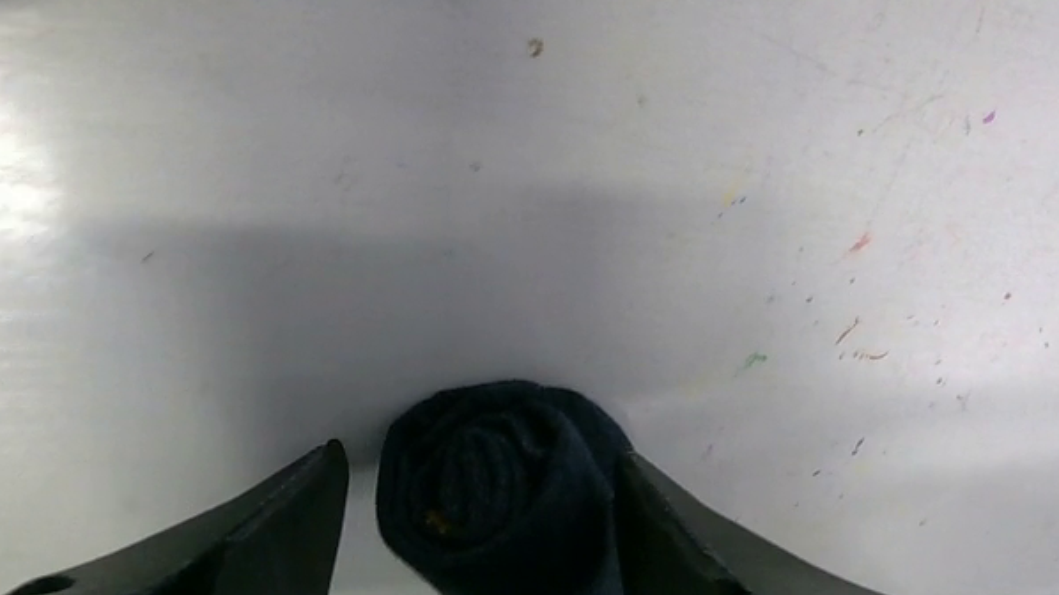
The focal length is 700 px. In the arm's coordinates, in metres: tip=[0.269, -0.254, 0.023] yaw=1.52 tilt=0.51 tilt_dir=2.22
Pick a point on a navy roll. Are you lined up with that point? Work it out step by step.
Navy roll: pixel (494, 496)
Spot straight below the gripper: (478, 464)
Error right in the picture ≈ 0.000 m
Error up in the picture ≈ 0.000 m
Picture right, in the arm's axes = (cos(yaw), sin(yaw)) = (cos(1.52), sin(1.52)) = (0.051, 0.999)
Picture up, in the arm's axes = (-sin(yaw), cos(yaw)) = (-0.999, 0.051)
Move = error right * picture right + error up * picture up = 0.000 * (0.051, 0.999) + 0.000 * (-0.999, 0.051) = (0.000, 0.000) m
New position = tip + move = (0.269, -0.254) + (0.000, 0.000) = (0.269, -0.254) m
Length of the move = sqrt(0.000^2 + 0.000^2) = 0.000 m
Lined up (within 0.02 m)? 0.000 < 0.02, so yes
